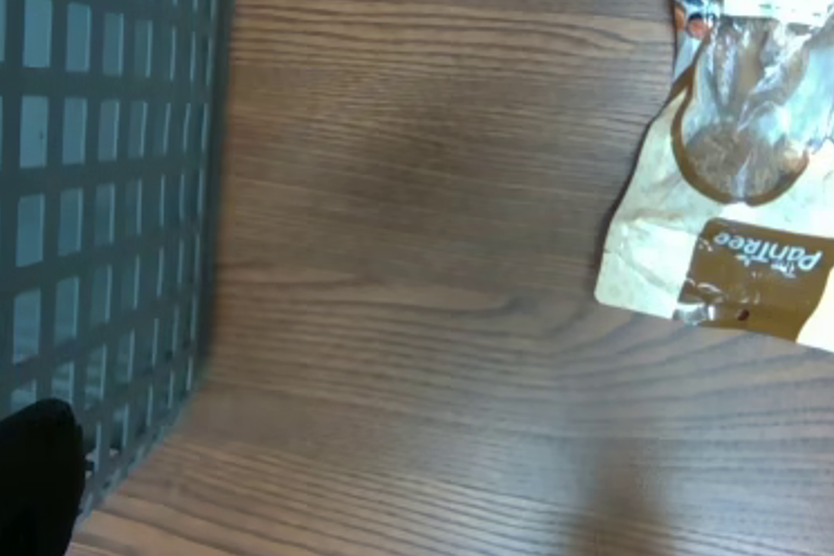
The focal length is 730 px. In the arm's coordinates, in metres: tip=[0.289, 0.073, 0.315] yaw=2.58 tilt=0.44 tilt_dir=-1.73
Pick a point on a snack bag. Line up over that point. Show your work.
Snack bag: at (767, 227)
Spot straight below the gripper: (557, 215)
Error right in the image ~ 0.108 m
Error up in the image ~ -0.002 m
Image right, in the arm's axes = (cos(yaw), sin(yaw)) = (cos(2.58), sin(2.58)) = (-0.846, 0.533)
Image up, in the arm's axes = (-sin(yaw), cos(yaw)) = (-0.533, -0.846)
Move = error right * image right + error up * image up = 0.108 * (-0.846, 0.533) + (-0.002) * (-0.533, -0.846) = (-0.090, 0.059) m
Target = tip + move = (0.289, 0.073) + (-0.090, 0.059) = (0.199, 0.132) m
Length of the move = sqrt((-0.090)**2 + 0.059**2) = 0.108 m
Lined up to begin with (within 0.02 m)? 0.108 >= 0.02, so no
